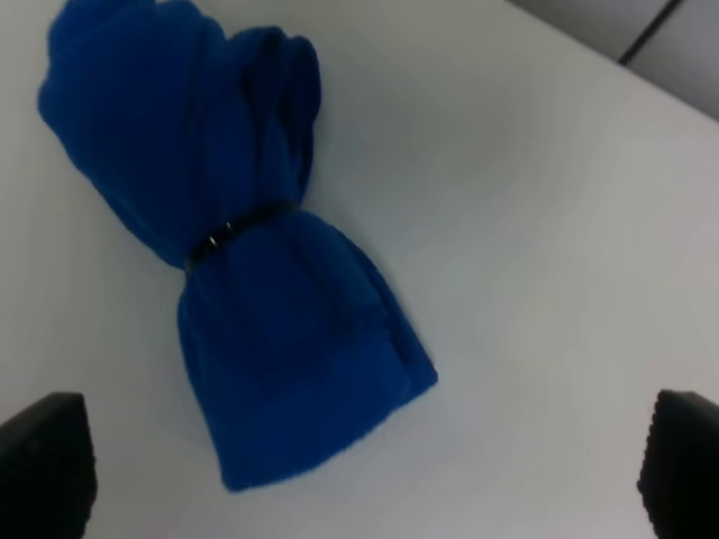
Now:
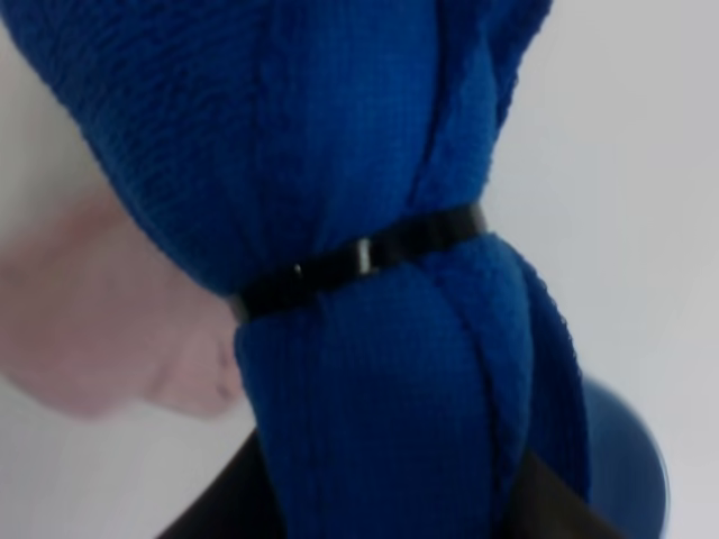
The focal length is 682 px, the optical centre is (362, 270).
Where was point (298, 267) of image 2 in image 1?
moved
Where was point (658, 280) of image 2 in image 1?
out of view
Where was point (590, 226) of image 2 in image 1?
out of view
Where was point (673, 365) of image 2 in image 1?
out of view
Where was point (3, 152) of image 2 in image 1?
out of view
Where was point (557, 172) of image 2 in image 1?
out of view
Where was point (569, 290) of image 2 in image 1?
out of view
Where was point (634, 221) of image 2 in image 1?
out of view
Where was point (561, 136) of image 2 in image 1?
out of view
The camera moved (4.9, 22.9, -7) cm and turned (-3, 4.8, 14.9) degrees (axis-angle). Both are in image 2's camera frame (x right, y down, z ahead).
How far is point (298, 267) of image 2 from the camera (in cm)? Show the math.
Match in image 1: it moved, so can't triangulate
Depth ≈ 8.3 cm
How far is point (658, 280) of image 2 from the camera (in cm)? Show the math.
Match in image 1: out of view, so can't triangulate
Depth ≈ 30.9 cm
